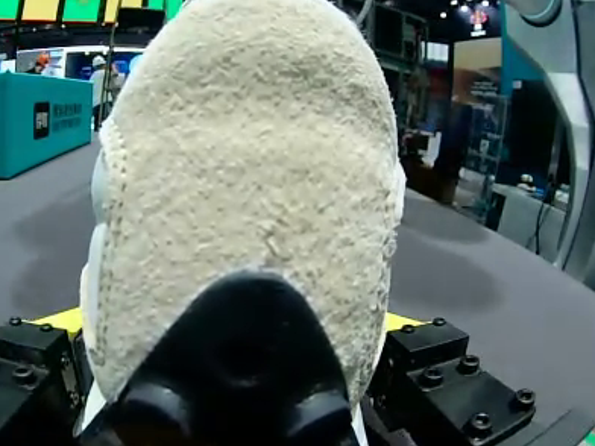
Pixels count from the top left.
Which of the spot at (193,395) and the spot at (431,273) is the camera farther from? The spot at (431,273)
Which of the spot at (43,37) and the spot at (472,288) is the camera farther from? The spot at (43,37)
Which of the spot at (11,117) and the spot at (62,2) is the camera farther from? The spot at (62,2)
Depth reading at the spot at (409,202)? 451 mm
How far would I have to move to get from the spot at (409,202) to the spot at (472,288) in a straight line? 251 mm
